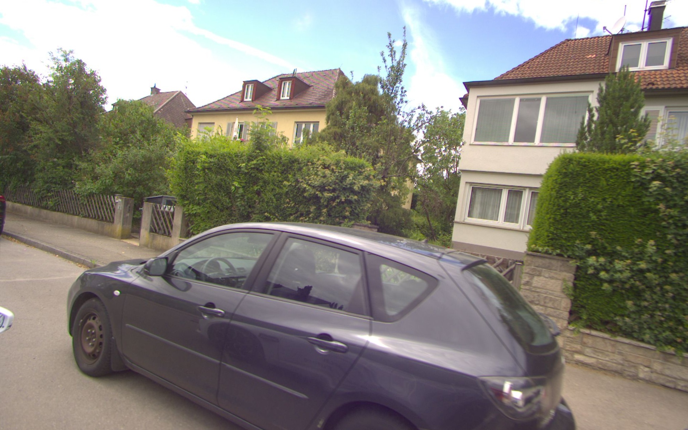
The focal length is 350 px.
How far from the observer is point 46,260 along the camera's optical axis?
7.04 m

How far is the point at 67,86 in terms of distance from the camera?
37.3ft

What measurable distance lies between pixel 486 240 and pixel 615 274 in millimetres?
8553

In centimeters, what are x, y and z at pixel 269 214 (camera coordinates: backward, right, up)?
(-721, -155, 20)

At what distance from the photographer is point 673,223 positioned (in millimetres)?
3949

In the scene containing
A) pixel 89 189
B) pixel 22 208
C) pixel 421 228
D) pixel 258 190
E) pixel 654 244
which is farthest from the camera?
pixel 421 228

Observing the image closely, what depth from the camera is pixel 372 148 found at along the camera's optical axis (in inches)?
482

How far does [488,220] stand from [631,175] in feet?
28.7

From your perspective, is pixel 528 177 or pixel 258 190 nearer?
pixel 258 190

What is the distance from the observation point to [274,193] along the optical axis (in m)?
7.04

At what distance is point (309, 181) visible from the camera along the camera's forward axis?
6533mm

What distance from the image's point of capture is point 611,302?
4.32 meters

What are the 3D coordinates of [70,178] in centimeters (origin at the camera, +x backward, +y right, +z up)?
(-1245, -967, 156)

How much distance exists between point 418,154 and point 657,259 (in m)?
7.36

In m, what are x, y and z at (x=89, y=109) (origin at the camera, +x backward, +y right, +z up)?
(-13.06, -9.45, 4.09)

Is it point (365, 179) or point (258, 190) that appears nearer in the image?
point (365, 179)

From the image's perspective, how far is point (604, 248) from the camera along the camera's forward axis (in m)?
4.33

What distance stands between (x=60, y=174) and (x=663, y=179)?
16.0 m

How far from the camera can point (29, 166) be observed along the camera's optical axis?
1414cm

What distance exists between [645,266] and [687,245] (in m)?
0.47

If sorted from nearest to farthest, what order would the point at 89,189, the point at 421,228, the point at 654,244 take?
the point at 654,244 → the point at 89,189 → the point at 421,228

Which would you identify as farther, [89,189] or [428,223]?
[428,223]

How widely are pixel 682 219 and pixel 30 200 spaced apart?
18.7 meters
